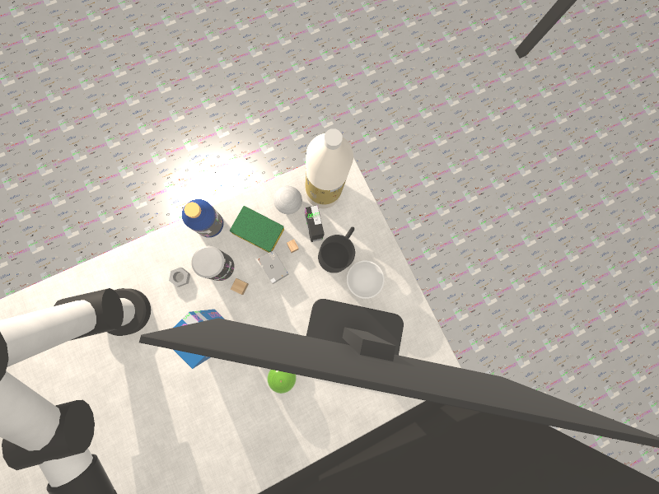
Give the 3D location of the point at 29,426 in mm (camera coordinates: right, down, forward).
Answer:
(-396, 236, 496)

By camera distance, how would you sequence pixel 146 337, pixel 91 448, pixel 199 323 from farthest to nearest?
pixel 91 448
pixel 199 323
pixel 146 337

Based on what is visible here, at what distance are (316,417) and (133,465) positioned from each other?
1.331 feet

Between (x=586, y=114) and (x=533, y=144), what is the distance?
328 millimetres

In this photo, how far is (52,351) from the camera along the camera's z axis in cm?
83.0

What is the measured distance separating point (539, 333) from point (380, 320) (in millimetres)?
1170

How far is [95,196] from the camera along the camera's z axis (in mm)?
1628

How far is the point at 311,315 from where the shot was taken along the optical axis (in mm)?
871

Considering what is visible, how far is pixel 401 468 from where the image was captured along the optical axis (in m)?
0.72

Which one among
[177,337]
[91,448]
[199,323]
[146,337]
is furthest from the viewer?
[91,448]

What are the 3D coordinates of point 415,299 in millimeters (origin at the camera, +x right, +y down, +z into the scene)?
(207, 126, 904)

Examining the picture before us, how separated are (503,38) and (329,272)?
67.72 inches

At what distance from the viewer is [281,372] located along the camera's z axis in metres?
0.81

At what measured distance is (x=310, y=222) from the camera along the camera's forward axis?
2.713ft

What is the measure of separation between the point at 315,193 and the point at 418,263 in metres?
0.99

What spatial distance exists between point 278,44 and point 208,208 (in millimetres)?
1333

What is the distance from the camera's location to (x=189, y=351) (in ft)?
1.25

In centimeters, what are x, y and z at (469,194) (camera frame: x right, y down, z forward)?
(65.2, -24.4, 175.2)

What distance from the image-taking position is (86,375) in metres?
0.83

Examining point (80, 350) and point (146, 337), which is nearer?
point (146, 337)

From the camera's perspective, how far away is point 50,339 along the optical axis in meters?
0.54

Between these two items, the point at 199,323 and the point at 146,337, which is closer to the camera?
the point at 146,337
